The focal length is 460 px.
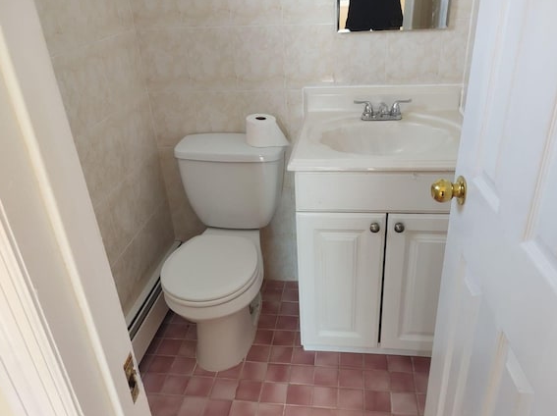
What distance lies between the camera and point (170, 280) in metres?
1.58

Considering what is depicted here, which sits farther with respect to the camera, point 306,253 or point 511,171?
point 306,253

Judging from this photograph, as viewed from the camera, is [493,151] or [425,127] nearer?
[493,151]

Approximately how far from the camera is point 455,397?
102 centimetres

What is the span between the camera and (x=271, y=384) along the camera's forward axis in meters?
1.67

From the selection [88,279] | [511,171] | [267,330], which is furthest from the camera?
[267,330]

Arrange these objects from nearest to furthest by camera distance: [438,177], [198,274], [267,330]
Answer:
[438,177]
[198,274]
[267,330]

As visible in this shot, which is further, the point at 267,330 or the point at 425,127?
the point at 267,330

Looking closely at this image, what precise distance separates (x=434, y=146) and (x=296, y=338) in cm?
94

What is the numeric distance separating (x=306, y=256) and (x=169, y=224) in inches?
32.4

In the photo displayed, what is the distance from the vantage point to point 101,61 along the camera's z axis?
5.09ft

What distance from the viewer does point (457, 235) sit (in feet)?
3.19

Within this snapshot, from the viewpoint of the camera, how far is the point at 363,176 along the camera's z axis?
4.55 ft

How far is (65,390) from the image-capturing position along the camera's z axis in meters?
0.49

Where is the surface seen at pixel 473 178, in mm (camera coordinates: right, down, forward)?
(375, -58, 876)

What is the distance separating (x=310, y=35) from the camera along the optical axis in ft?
5.53

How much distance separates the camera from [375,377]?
5.50 feet

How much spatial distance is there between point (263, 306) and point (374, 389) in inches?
25.3

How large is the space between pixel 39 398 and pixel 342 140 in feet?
4.37

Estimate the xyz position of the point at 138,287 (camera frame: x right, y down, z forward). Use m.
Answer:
(-0.55, 0.32, 1.82)

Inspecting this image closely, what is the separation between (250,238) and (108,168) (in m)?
0.61

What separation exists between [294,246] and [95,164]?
946 millimetres

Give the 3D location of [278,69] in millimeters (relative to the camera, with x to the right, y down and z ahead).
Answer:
(0, -530, 1758)
